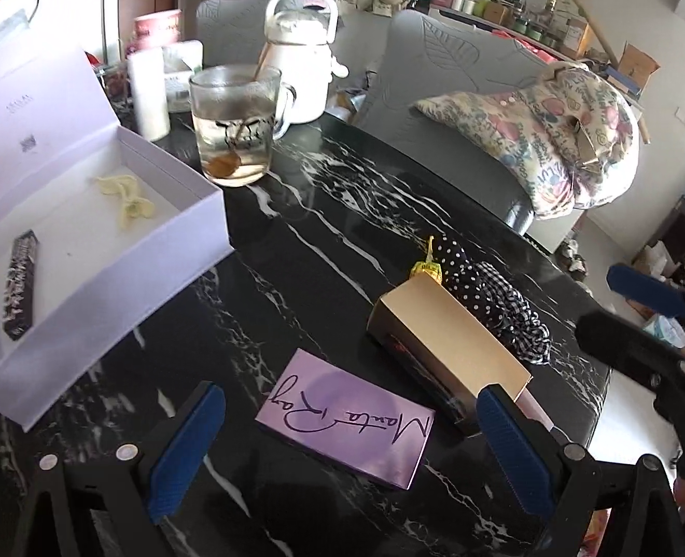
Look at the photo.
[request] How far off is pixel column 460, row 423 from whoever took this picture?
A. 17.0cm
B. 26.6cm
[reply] A
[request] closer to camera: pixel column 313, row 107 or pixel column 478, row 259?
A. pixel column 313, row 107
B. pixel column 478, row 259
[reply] B
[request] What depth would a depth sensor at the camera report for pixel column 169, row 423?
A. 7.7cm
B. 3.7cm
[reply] A
